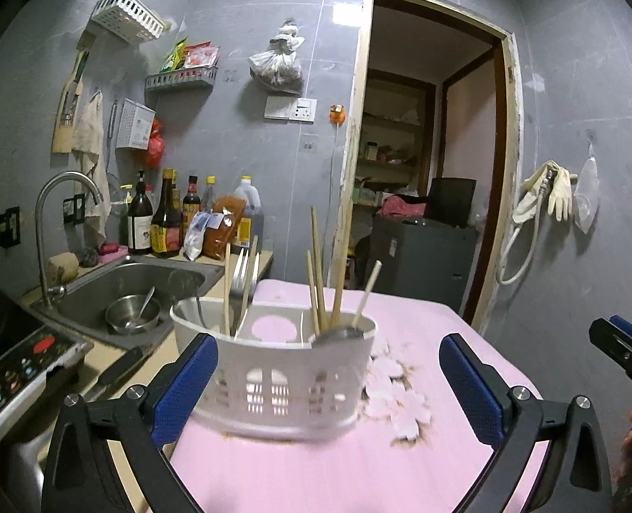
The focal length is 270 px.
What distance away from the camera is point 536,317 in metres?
0.769

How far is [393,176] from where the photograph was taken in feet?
6.878

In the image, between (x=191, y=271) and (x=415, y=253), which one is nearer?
(x=191, y=271)

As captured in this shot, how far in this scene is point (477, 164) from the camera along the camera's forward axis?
4.340ft

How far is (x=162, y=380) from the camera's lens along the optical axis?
71 millimetres

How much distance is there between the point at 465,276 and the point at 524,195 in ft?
2.086

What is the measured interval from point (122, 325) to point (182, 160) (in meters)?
0.602

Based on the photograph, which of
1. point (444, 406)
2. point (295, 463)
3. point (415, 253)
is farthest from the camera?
point (415, 253)

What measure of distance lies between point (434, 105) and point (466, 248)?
53.82 inches

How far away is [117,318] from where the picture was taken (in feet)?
1.802

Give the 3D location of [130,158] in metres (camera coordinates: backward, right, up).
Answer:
(-0.698, -0.641, 0.339)

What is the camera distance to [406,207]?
187.2 cm

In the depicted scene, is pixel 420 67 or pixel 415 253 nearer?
pixel 415 253

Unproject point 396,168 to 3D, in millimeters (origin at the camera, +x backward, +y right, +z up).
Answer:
(-2082, 676, 745)

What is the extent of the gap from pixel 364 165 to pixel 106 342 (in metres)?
2.115

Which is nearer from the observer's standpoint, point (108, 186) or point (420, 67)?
point (108, 186)

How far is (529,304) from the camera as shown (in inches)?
32.61

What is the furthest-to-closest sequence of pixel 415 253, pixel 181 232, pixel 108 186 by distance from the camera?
pixel 415 253 > pixel 181 232 > pixel 108 186

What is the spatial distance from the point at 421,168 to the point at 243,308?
7.073 feet

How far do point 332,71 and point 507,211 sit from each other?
0.889 m

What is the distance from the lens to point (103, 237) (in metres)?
0.575

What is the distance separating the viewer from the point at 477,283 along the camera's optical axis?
3.502ft

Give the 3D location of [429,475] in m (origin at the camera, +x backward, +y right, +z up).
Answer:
(-0.172, 0.108, -0.214)
